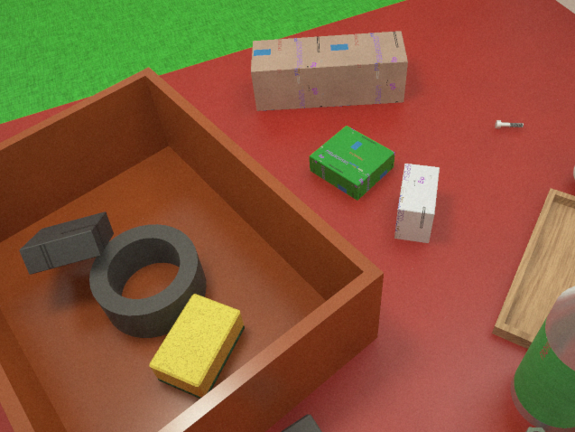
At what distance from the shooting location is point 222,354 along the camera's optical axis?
548 millimetres

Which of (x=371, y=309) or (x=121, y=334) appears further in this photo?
(x=121, y=334)

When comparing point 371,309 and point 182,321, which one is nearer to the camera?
point 371,309

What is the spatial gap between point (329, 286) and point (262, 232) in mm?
120

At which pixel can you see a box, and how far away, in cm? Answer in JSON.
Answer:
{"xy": [67, 243], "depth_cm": 56.5}

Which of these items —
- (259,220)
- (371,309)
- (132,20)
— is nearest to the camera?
(371,309)

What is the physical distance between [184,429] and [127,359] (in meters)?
0.189

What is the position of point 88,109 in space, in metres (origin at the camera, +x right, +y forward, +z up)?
(-0.232, 0.655, 0.123)

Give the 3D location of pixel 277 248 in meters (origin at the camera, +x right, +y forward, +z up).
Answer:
(-0.011, 0.633, -0.036)

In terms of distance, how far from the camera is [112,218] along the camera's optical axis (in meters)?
0.696

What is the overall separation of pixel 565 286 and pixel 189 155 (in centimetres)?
45.9

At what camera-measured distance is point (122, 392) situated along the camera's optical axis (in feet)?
1.816

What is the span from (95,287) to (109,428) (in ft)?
0.451

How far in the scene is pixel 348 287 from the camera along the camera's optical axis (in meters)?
0.472

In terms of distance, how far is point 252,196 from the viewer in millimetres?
606

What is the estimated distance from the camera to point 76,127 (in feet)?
2.163

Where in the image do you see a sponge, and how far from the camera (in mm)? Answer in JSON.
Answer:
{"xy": [198, 346], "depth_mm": 539}

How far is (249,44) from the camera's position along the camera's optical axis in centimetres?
201.7

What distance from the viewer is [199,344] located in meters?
0.540
